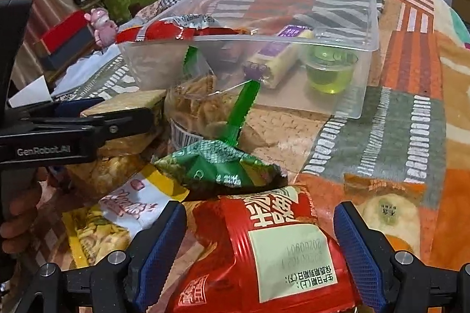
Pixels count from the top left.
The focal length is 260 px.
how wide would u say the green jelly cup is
Around 3.6 cm
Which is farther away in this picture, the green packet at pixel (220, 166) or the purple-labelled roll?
The purple-labelled roll
